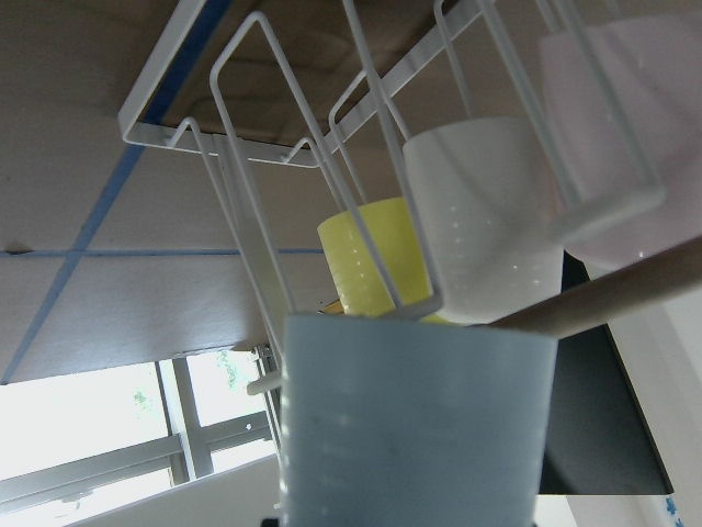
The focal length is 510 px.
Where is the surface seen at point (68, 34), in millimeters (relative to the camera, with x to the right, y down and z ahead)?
(-118, -94, 209)

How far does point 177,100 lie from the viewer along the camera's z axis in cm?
26.5

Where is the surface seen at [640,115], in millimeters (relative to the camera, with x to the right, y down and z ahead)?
(91, -46, 161)

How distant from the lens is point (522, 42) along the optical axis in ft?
1.014

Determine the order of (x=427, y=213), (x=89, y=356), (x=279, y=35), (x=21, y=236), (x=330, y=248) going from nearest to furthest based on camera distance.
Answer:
(x=427, y=213) → (x=279, y=35) → (x=330, y=248) → (x=21, y=236) → (x=89, y=356)

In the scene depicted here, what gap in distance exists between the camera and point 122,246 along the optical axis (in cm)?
39.9

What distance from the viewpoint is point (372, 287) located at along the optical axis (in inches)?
10.24

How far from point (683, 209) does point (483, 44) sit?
0.584ft

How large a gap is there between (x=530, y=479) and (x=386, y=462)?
0.031 m

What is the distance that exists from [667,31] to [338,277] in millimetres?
182

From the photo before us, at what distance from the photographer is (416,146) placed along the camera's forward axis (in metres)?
0.221

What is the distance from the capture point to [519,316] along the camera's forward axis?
0.552ft

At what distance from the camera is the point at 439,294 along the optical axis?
6.08 inches

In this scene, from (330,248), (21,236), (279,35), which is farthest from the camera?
(21,236)

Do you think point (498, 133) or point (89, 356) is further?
point (89, 356)

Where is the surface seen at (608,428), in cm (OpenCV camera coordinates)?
(29.2, 19.0, 57.8)

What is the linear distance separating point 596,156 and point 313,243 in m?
0.369

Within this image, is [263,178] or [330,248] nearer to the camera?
[330,248]

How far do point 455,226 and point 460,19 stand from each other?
0.123m

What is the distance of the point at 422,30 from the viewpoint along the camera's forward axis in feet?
0.889

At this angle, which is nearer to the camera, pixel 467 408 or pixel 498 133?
pixel 467 408

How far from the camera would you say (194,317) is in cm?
64.1

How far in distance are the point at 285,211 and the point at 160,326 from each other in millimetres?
300
